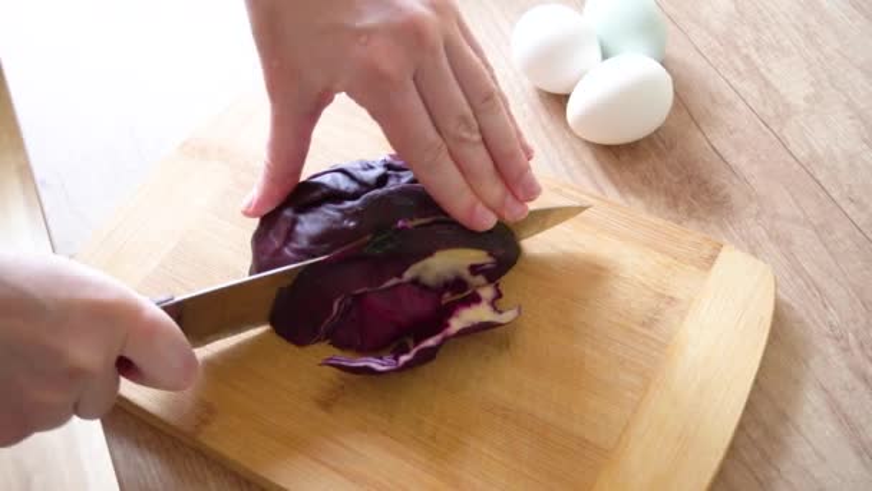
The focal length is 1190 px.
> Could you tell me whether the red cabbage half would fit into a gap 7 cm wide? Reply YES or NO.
NO.
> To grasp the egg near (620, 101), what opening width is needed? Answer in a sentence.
A grasp on the egg near (620, 101) requires a jaw opening of about 4 cm.
